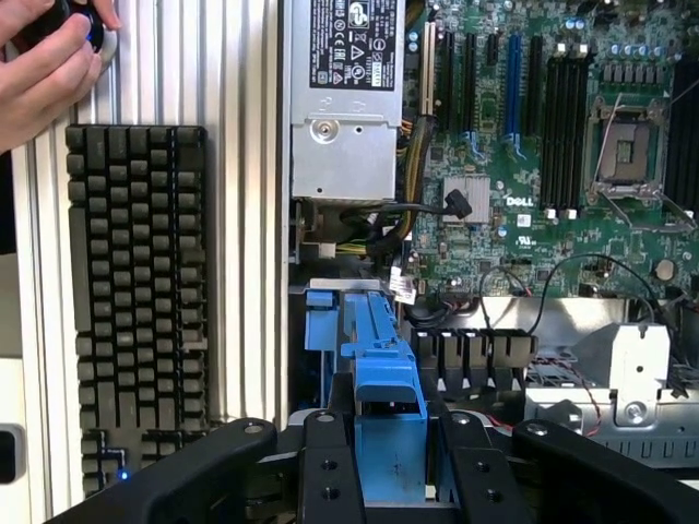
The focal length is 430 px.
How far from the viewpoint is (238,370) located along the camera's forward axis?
434 millimetres

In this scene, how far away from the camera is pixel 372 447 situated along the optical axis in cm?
11.8

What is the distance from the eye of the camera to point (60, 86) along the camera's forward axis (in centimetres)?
35.5

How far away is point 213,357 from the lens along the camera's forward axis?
43.1 cm

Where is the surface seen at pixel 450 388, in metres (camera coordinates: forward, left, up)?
(0.346, -0.082, -0.098)

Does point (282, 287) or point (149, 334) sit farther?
point (149, 334)

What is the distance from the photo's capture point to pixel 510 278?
1.389 feet

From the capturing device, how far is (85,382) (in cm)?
41.1

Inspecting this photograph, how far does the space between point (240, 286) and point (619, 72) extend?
0.419 m

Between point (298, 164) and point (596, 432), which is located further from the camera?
point (596, 432)

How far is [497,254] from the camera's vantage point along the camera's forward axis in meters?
0.421

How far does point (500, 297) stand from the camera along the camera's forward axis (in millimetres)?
439

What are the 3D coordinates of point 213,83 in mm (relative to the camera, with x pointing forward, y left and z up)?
(412, 131, 177)

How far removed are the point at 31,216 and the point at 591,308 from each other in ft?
1.874

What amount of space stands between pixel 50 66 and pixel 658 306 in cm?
57.4

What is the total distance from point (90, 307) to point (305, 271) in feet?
0.764
